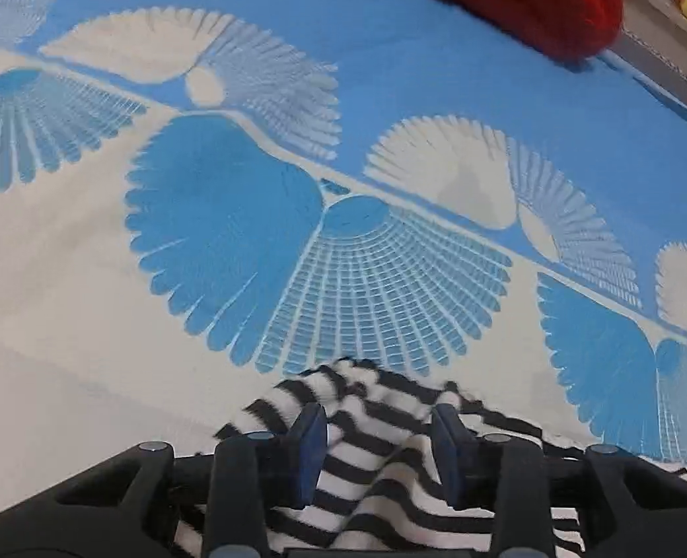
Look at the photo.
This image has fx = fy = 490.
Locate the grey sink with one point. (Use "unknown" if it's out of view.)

unknown

Report the point-to-point distance between pixel (x=455, y=6) and pixel (x=467, y=390). [meters] Leave out the unit.

0.577

